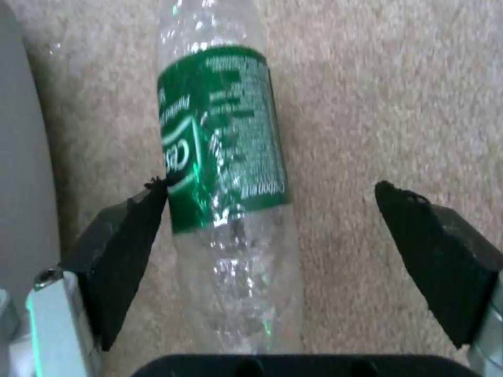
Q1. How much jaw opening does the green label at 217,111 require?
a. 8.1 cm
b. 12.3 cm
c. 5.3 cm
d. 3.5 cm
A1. c

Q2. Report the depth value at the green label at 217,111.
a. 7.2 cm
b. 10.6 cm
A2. b

